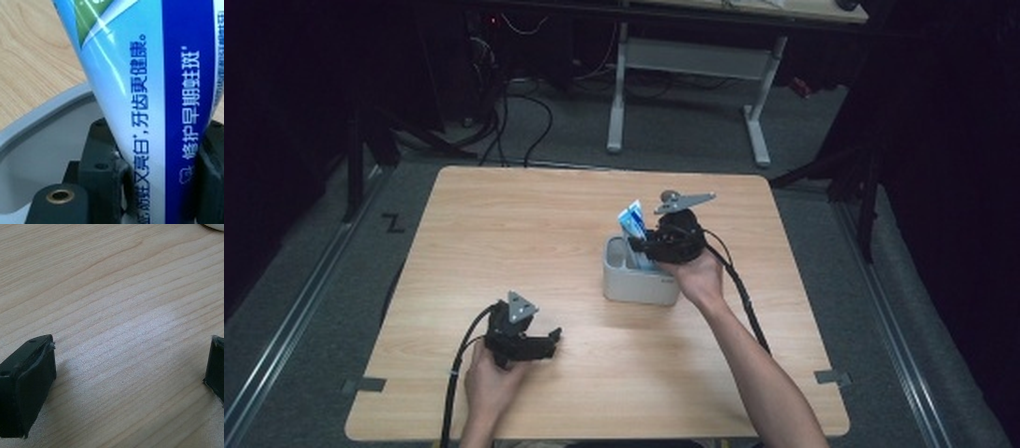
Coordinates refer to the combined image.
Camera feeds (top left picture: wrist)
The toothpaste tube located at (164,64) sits 7cm from the camera.
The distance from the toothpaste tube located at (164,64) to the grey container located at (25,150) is 9cm.
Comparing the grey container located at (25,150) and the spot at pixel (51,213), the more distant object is the grey container located at (25,150).
